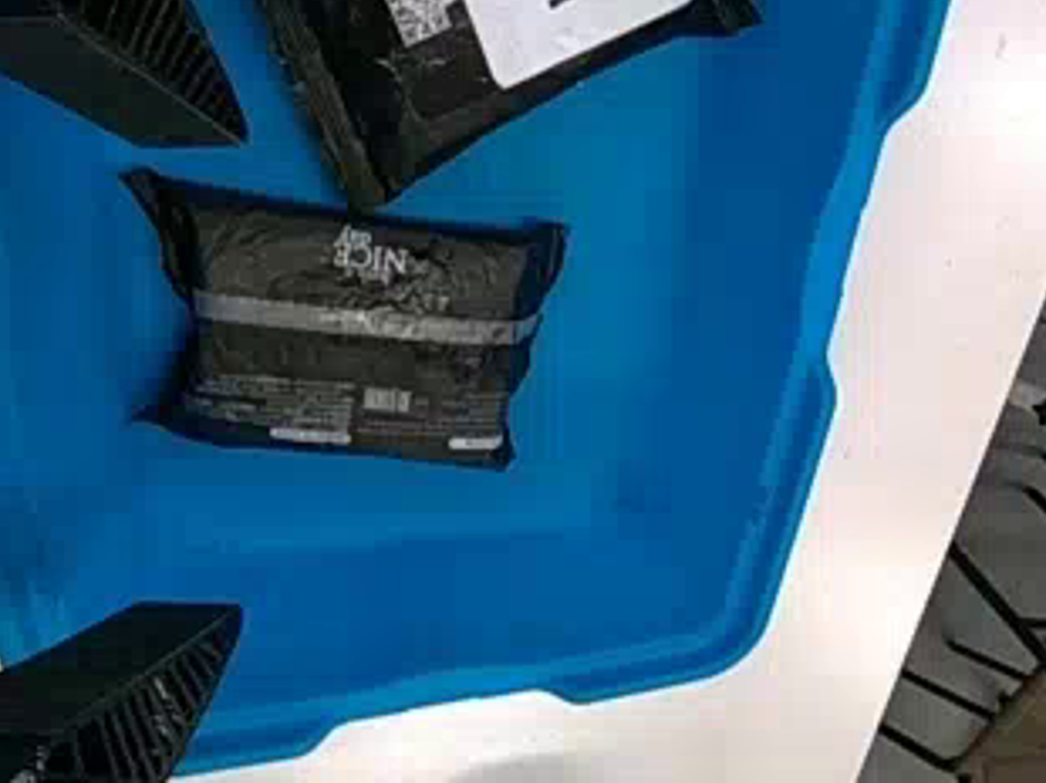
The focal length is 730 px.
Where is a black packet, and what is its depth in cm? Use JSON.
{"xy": [372, 318], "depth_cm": 22.2}
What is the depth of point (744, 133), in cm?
24.2
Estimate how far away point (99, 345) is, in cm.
21.9
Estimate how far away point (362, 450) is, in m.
0.239
